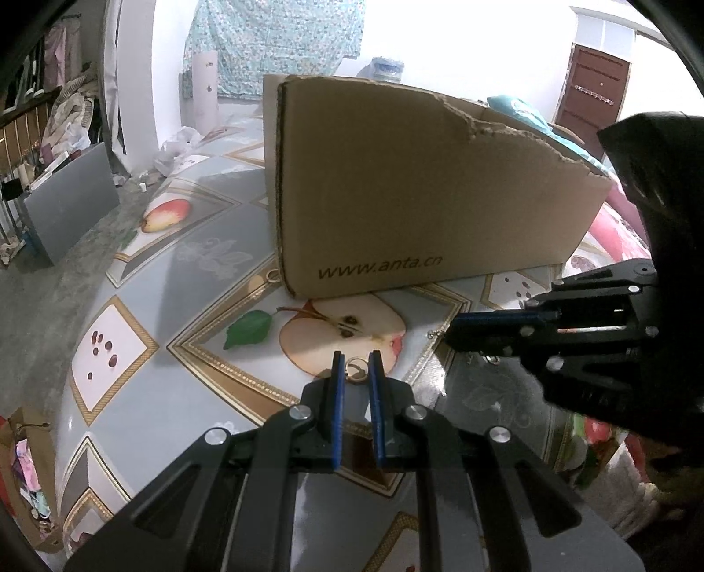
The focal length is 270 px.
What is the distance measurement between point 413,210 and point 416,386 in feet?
0.283

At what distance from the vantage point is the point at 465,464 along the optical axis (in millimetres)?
63

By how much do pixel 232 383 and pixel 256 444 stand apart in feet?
0.196

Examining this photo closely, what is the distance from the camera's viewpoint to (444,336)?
14.8 cm

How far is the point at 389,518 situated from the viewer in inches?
3.26

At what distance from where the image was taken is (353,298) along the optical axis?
0.527 ft

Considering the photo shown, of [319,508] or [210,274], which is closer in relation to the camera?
[319,508]

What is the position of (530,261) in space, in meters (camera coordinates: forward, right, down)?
(0.197, 0.155, -0.030)

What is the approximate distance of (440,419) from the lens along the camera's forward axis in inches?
2.95

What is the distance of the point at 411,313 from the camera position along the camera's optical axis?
0.158 metres

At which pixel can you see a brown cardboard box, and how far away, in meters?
(422, 185), 0.113 meters

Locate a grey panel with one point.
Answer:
(71, 203)

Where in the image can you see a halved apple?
(343, 334)

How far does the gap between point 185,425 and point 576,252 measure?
39.9 cm

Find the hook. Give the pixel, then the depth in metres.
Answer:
(434, 334), 0.150 metres

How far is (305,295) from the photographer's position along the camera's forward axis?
0.479 ft

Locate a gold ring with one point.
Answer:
[357, 368]

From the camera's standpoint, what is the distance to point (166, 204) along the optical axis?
20.9cm

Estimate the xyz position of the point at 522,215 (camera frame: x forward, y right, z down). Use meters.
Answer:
(0.149, 0.113, -0.054)

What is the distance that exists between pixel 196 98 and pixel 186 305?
206.1 centimetres

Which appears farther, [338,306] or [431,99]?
[338,306]

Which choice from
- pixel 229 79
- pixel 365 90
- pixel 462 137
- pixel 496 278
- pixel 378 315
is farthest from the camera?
pixel 229 79
